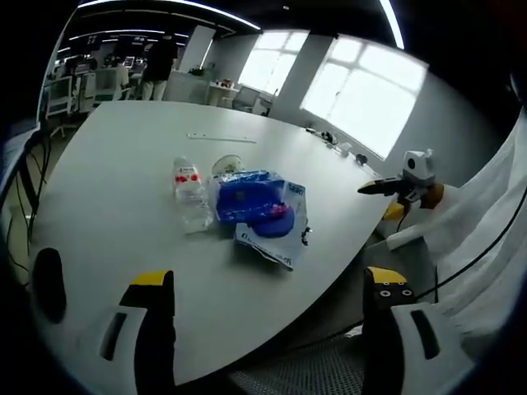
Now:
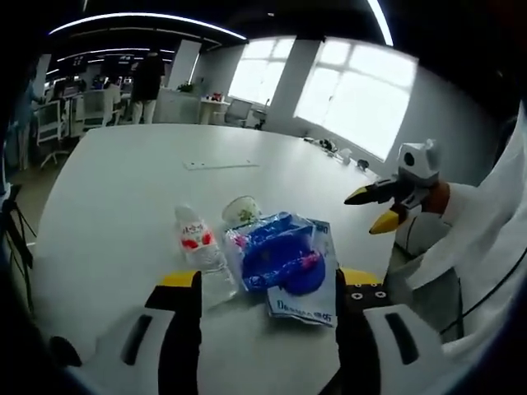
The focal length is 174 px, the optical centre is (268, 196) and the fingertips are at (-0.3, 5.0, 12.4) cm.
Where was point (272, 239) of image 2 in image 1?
[246, 183]
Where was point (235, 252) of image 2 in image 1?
[215, 188]
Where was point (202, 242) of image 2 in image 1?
[190, 178]
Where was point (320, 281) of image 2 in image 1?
[287, 230]
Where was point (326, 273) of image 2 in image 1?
[294, 225]
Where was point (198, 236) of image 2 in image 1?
[188, 175]
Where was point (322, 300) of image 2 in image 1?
[286, 247]
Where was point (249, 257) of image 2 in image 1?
[225, 192]
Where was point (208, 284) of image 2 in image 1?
[189, 211]
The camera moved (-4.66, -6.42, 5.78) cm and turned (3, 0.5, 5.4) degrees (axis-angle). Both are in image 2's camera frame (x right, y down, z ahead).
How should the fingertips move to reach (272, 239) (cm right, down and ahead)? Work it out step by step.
In image 1: (246, 183)
Lens distortion: small
With the camera's turn undone = (246, 183) rotated by (-3, -0.5, -5.4) degrees = (244, 194)
Disparity in y = 194 − 239 = -45 px
Pixels from centre = 194 − 196 = -2 px
Depth = (focal length × move down − pixels from centre × move ahead) ÷ disparity = (174 × (-6.42) − (-2) × 5.78) ÷ (-45) = (-1117.08 − (-11.56)) ÷ (-45) = -1105.52 ÷ (-45) = 24.6 cm
Right of the camera ≈ 0.5 cm
Down from the camera ≈ 6.3 cm
From the fingertips = (right, down, depth) − fingertips = (0.5, 6.3, 24.6) − (-0.3, 5.0, 12.4) = (0.8, 1.3, 12.2) cm
Would closing now pinch that exact spot? no
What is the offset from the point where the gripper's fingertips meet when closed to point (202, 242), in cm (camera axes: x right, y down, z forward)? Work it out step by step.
In image 1: (190, 178)
Lens distortion: too large to triangulate
Depth ≈ 21.5 cm
Right of the camera ≈ -8.9 cm
Down from the camera ≈ 6.2 cm
From the fingertips = (right, down, depth) − fingertips = (-8.9, 6.2, 21.5) − (-0.3, 5.0, 12.4) = (-8.6, 1.2, 9.1) cm
Would closing now pinch that exact spot? no
